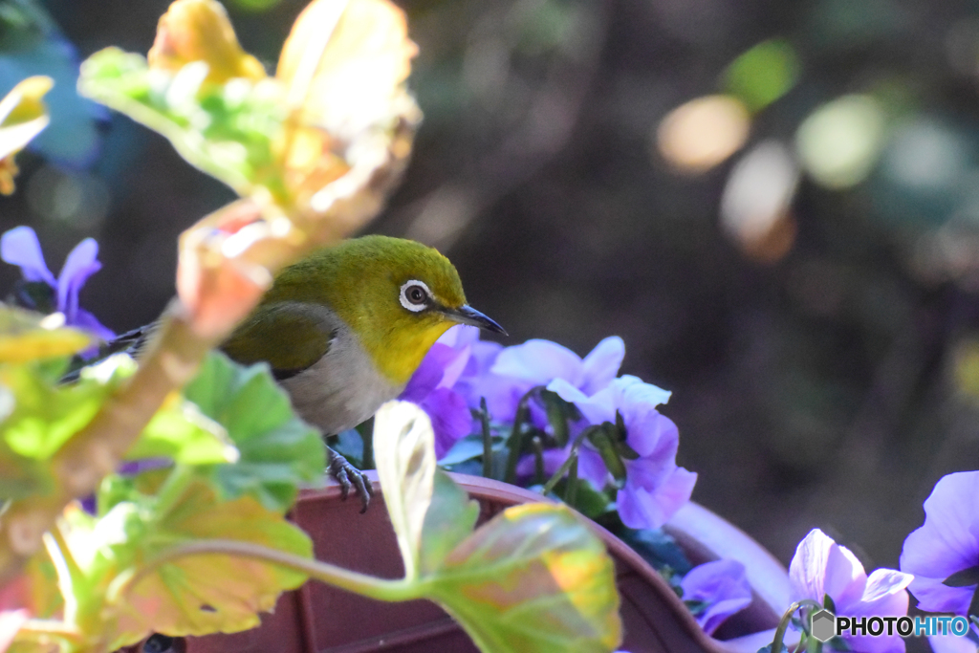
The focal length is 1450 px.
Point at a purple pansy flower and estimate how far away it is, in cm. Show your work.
Position in the image: (645, 440)
Edge pixels: (606, 386), (668, 518)
Apparent size = √((668 − 606)² + (518 − 386)²) = 146 px
Actual size ≈ 2.9 cm
Distance = focal length × actual size / apparent size = 1450 × 2.9 / 146 = 28.8 cm
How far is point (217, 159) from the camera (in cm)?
17.4
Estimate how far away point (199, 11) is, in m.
0.181
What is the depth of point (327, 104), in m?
0.178
